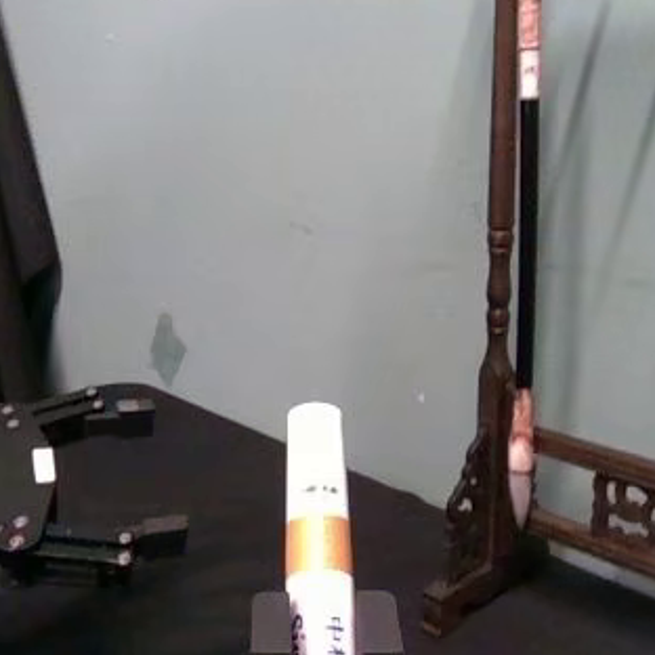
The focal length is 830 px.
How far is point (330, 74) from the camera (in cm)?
56.3
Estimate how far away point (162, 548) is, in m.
0.34
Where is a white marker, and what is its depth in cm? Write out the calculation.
Location: (320, 572)
Opposite edges: (288, 595), (353, 592)
Span in pixels = sqrt((353 - 288)**2 + (595 - 592)**2) = 65 px
Real span ~ 1.3 cm
Depth = focal length * real span / span in pixels = 830 * 1.3 / 65 = 16.6 cm
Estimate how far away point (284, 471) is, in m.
0.64
